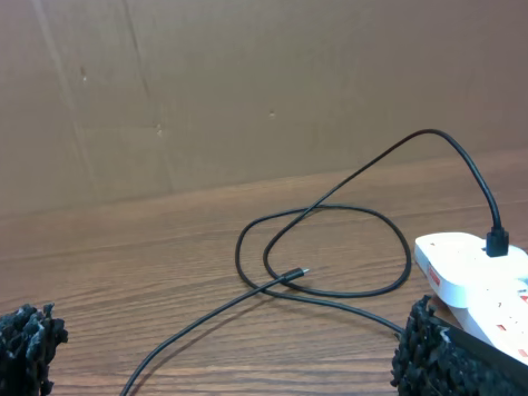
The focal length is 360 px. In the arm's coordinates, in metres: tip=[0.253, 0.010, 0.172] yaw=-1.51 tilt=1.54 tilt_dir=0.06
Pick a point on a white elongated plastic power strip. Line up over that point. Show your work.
White elongated plastic power strip: at (504, 312)
Spot straight below the gripper: below the picture
Error right in the picture ≈ 0.178 m
Error up in the picture ≈ 0.129 m
Picture right, in the arm's axes = (cos(yaw), sin(yaw)) = (cos(-1.51), sin(-1.51)) = (0.061, -0.998)
Picture up, in the arm's axes = (-sin(yaw), cos(yaw)) = (0.998, 0.061)
Move = error right * picture right + error up * picture up = 0.178 * (0.061, -0.998) + 0.129 * (0.998, 0.061) = (0.140, -0.170) m
Target = tip + move = (0.253, 0.010) + (0.140, -0.170) = (0.393, -0.160) m
Distance to move = sqrt(0.140^2 + (-0.170)^2) = 0.220 m
Lined up already (within 0.02 m)? 0.220 >= 0.02, so no
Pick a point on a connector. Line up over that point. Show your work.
Connector: at (498, 236)
Spot straight below the gripper: below the picture
Error right in the picture ≈ 0.185 m
Error up in the picture ≈ 0.157 m
Picture right, in the arm's axes = (cos(yaw), sin(yaw)) = (cos(-1.51), sin(-1.51)) = (0.061, -0.998)
Picture up, in the arm's axes = (-sin(yaw), cos(yaw)) = (0.998, 0.061)
Move = error right * picture right + error up * picture up = 0.185 * (0.061, -0.998) + 0.157 * (0.998, 0.061) = (0.168, -0.175) m
Target = tip + move = (0.253, 0.010) + (0.168, -0.175) = (0.421, -0.165) m
Distance to move = sqrt(0.168^2 + (-0.175)^2) = 0.243 m
Lined up already (within 0.02 m)? 0.243 >= 0.02, so no
